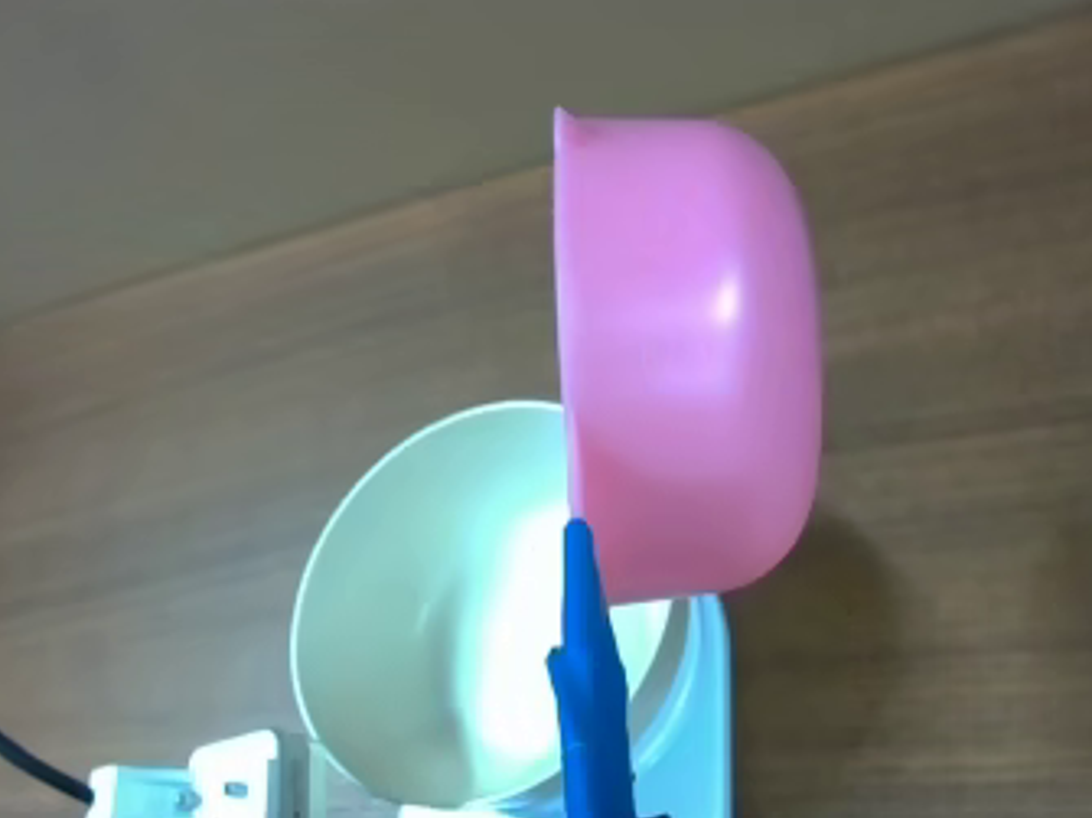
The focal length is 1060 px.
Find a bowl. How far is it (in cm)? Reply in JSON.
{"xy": [425, 614], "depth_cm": 47.4}
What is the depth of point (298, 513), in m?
0.604
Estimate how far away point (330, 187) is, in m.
0.668
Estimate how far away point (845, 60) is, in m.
0.568
